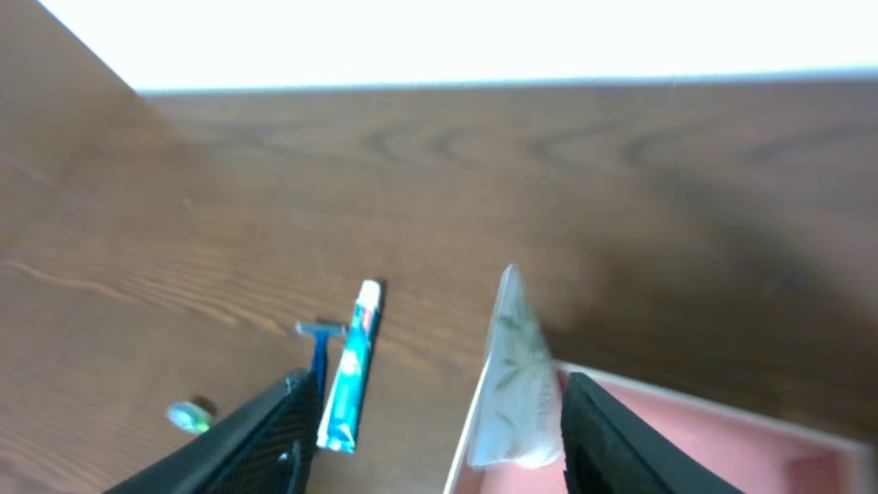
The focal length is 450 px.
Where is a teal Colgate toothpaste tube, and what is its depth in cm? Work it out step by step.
Location: (339, 423)
Endpoints: (335, 449), (365, 280)
Size in pixels = sqrt((365 - 335)**2 + (449 - 280)**2) = 172 px
Actual size ~ 14.6 cm
Distance from the camera = focal length * actual size / size in pixels = 450 * 14.6 / 172 = 38.2 cm
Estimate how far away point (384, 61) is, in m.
0.54
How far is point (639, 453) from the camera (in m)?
0.06
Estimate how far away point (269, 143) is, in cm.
58.3
